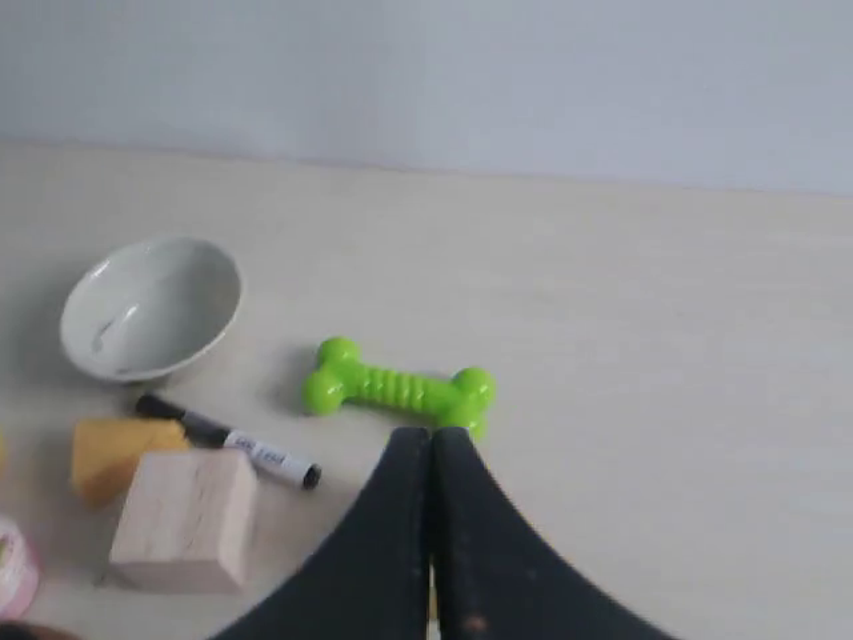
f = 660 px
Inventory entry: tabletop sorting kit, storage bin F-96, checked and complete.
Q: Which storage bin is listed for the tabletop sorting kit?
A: The kit is listed in storage bin F-96.
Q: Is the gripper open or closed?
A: Closed
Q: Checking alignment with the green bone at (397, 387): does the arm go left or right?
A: For alignment with the green bone at (397, 387), the direction of travel is left.
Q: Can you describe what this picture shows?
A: A dark gripper reaches over a pale surface holding a white bowl, a bright green toy bone, a black and white marker, a wooden block and a few other small items.
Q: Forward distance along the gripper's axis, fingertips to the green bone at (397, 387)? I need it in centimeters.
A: For the fingertips to be even with the green bone at (397, 387), the arm must advance 30.7 cm.
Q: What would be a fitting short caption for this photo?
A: Gripper above a tabletop of small objects
